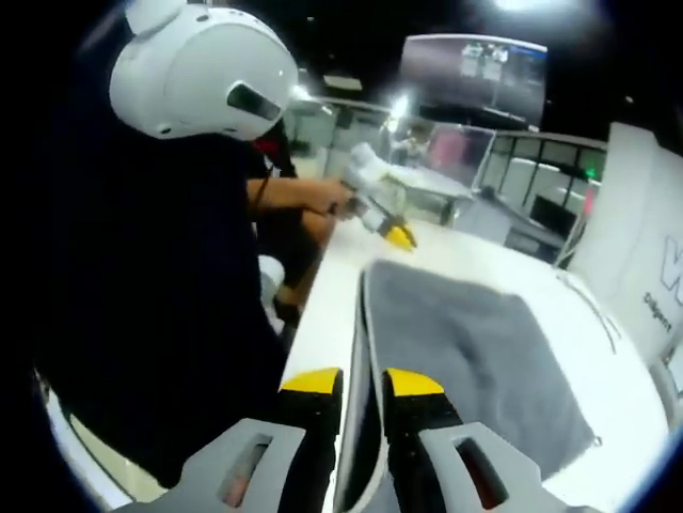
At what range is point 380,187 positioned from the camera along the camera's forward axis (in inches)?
15.11

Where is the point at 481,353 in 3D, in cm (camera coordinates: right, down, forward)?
(16.0, 11.1, 24.0)

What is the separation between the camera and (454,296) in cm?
33.0

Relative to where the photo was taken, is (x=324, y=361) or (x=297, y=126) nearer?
(x=324, y=361)

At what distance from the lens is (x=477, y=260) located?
1.797 feet

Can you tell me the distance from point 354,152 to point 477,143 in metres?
0.529

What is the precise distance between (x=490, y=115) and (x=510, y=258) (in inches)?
19.37

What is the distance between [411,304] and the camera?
29.7 centimetres

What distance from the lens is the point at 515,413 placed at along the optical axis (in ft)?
0.537

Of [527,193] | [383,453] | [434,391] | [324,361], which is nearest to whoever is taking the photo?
[434,391]

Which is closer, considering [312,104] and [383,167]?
[383,167]

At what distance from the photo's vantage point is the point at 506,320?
31.4 cm

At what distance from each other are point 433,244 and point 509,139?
5.082 m

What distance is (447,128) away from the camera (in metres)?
0.737

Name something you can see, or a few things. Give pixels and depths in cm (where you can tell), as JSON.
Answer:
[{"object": "towel", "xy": [479, 354], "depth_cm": 23.7}, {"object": "white headset", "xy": [203, 70]}]

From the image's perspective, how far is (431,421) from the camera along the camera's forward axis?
0.063m

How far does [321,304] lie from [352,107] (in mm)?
4355

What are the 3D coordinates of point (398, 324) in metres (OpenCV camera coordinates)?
(0.053, 0.072, 0.268)
